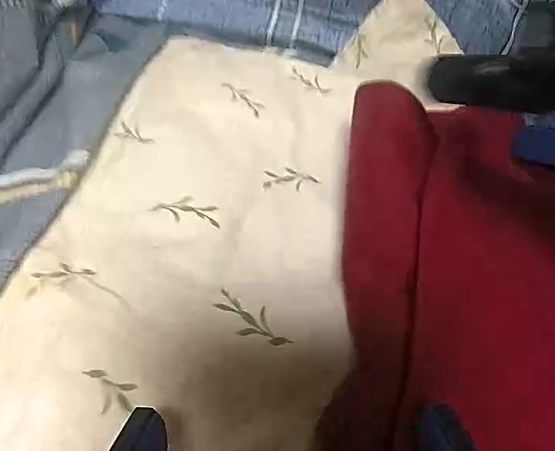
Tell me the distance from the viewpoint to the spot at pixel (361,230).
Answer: 6.6 in
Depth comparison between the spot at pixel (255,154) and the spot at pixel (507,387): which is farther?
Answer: The spot at pixel (255,154)
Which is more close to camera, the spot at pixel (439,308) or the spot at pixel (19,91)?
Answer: The spot at pixel (439,308)
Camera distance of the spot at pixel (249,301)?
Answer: 5.9 in
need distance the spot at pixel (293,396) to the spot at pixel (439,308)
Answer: 2.1 in
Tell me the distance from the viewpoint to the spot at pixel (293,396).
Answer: 5.4 in
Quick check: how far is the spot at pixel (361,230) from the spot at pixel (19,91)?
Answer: 7.0 in
